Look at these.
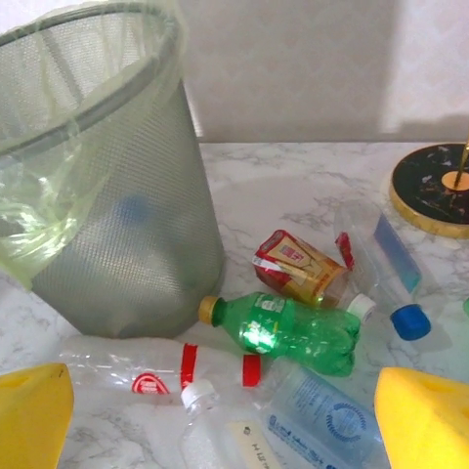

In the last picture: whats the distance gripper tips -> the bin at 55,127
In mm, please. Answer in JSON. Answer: {"estimate_mm": 193}
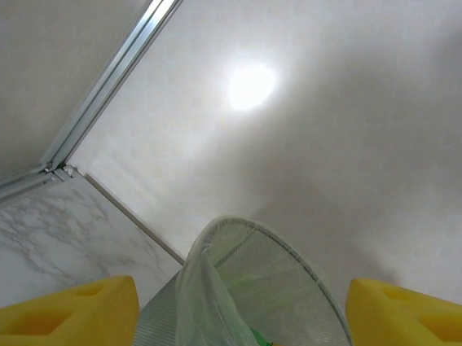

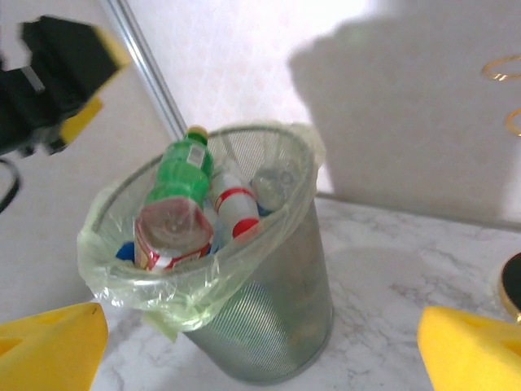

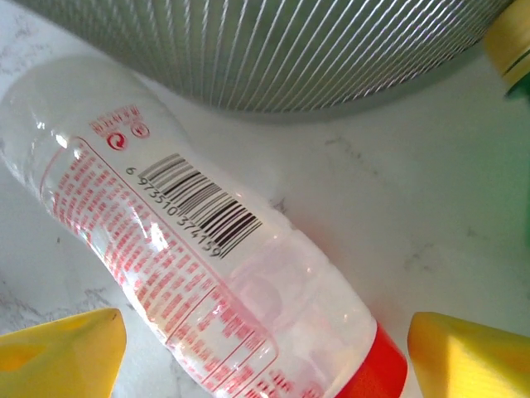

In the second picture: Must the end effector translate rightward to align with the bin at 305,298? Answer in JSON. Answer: {"estimate": true}
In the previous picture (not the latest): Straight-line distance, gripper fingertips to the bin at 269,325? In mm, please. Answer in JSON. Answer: {"estimate_mm": 268}
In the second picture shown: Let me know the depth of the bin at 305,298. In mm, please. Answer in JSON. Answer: {"estimate_mm": 490}
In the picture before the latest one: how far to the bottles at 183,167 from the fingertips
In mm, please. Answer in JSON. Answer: {"estimate_mm": 277}
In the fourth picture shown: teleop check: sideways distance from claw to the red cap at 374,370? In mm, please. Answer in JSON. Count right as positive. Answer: {"right_mm": 26}
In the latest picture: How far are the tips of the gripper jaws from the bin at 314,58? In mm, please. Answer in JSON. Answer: {"estimate_mm": 75}
